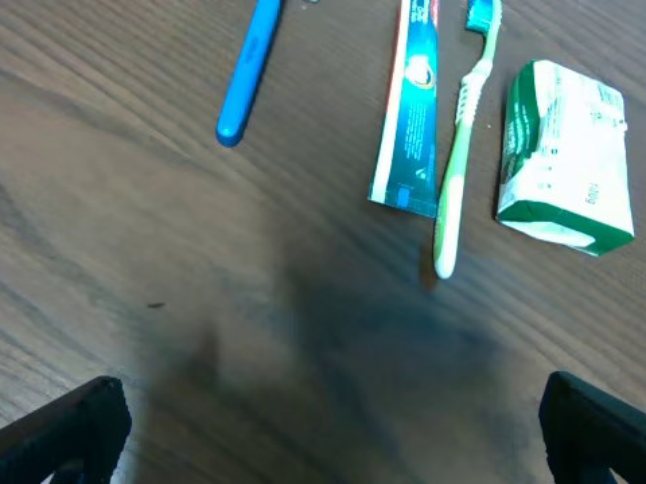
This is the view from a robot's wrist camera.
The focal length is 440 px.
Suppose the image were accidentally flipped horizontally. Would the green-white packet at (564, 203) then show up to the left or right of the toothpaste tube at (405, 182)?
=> left
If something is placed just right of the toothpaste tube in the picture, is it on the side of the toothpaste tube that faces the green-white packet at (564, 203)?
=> yes
